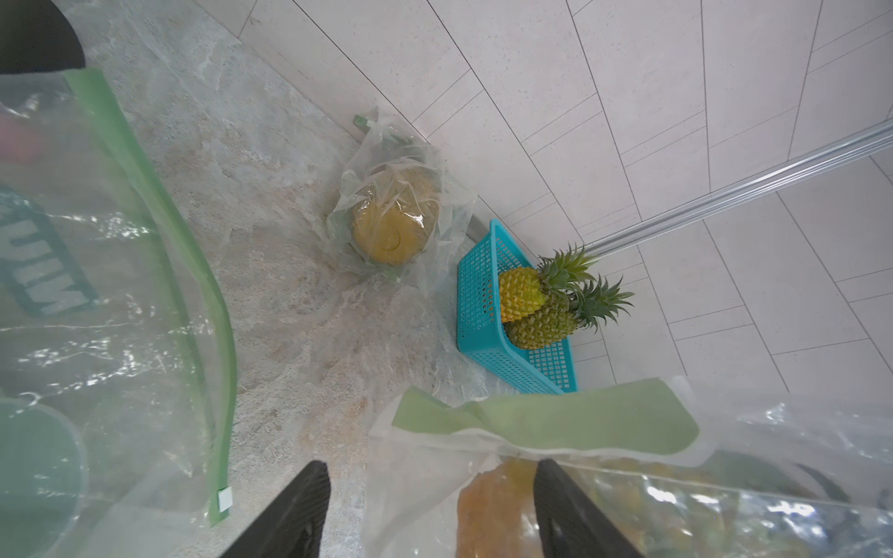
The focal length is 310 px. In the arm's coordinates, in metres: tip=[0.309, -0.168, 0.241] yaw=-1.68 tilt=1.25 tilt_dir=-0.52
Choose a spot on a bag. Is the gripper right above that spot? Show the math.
Bag: pixel (119, 349)
Where the gripper would land: (182, 492)
Gap right in the image ≈ -0.068 m
Gap up in the image ≈ 0.077 m
Image right, in the arm's axes = (cos(yaw), sin(yaw)) = (cos(-1.68), sin(-1.68)) = (-0.109, -0.994)
Image up, in the arm's axes = (-sin(yaw), cos(yaw)) = (0.994, -0.109)
Move = gap right × image right + gap up × image up = -0.068 × (-0.109, -0.994) + 0.077 × (0.994, -0.109) = (0.084, 0.059) m
New position = tip + move = (0.309, -0.168) + (0.084, 0.059) = (0.393, -0.109) m
Length of the move = √(0.084² + 0.059²) = 0.103 m
Lined up (within 0.02 m)? 0.103 ≥ 0.02, so no
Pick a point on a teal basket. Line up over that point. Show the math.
Teal basket: pixel (488, 347)
Where the gripper would land: (182, 492)
Gap right in the image ≈ 0.318 m
Gap up in the image ≈ 0.188 m
Image right, in the arm's axes = (cos(yaw), sin(yaw)) = (cos(-1.68), sin(-1.68)) = (-0.109, -0.994)
Image up, in the arm's axes = (-sin(yaw), cos(yaw)) = (0.994, -0.109)
Move = gap right × image right + gap up × image up = 0.318 × (-0.109, -0.994) + 0.188 × (0.994, -0.109) = (0.152, -0.337) m
New position = tip + move = (0.309, -0.168) + (0.152, -0.337) = (0.461, -0.505) m
Length of the move = √(0.152² + (-0.337)²) = 0.370 m
Lined up before the move (within 0.02 m)? 0.370 ≥ 0.02, so no
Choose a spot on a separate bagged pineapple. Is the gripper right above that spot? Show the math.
Separate bagged pineapple: pixel (398, 219)
Where the gripper would land: (182, 492)
Gap right in the image ≈ 0.088 m
Gap up in the image ≈ 0.250 m
Image right, in the arm's axes = (cos(yaw), sin(yaw)) = (cos(-1.68), sin(-1.68)) = (-0.109, -0.994)
Image up, in the arm's axes = (-sin(yaw), cos(yaw)) = (0.994, -0.109)
Move = gap right × image right + gap up × image up = 0.088 × (-0.109, -0.994) + 0.250 × (0.994, -0.109) = (0.239, -0.115) m
New position = tip + move = (0.309, -0.168) + (0.239, -0.115) = (0.548, -0.283) m
Length of the move = √(0.239² + (-0.115)²) = 0.265 m
Lined up (within 0.02 m)? 0.265 ≥ 0.02, so no
